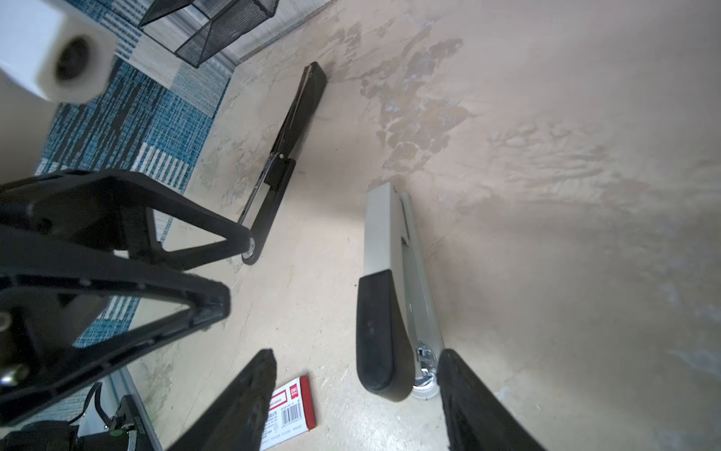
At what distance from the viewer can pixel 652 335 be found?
0.421 feet

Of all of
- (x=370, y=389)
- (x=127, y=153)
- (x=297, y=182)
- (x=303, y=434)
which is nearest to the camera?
(x=370, y=389)

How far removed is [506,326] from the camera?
16.5 cm

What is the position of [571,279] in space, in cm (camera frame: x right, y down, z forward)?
(13.0, 3.2, 15.3)

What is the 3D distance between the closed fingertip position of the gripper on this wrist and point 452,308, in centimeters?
11.7

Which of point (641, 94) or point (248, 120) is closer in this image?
point (641, 94)

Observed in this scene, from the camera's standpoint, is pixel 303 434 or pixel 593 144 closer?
pixel 593 144

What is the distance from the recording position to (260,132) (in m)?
0.469

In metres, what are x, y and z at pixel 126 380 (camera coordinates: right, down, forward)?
(-0.443, 0.283, 0.486)

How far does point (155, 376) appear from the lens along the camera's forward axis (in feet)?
1.389

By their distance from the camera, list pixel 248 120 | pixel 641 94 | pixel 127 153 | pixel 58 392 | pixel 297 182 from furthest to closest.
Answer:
pixel 127 153
pixel 248 120
pixel 297 182
pixel 641 94
pixel 58 392

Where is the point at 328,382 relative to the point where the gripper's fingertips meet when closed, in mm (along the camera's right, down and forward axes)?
(-24, 85, 135)

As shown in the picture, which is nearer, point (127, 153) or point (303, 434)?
point (303, 434)

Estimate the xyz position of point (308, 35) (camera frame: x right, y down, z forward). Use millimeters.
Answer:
(-91, -331, 478)

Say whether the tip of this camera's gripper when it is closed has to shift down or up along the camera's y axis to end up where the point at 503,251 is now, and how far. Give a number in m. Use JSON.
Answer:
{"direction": "up", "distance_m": 0.031}

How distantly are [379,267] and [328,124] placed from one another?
0.243 m

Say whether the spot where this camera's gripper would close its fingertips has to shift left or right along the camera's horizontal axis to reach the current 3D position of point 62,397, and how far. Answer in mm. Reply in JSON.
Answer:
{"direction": "left", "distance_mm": 108}

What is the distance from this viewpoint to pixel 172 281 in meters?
0.101

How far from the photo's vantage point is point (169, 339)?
10.7 cm

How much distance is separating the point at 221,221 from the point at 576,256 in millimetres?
222

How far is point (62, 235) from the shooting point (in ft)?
0.378

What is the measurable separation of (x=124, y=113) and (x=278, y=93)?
40.1 centimetres

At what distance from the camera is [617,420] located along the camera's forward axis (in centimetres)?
12.6

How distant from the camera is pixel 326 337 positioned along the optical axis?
0.245 m

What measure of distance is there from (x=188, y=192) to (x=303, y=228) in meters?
0.449

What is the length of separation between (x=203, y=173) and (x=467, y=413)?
0.657m

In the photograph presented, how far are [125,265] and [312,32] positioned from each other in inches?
20.14
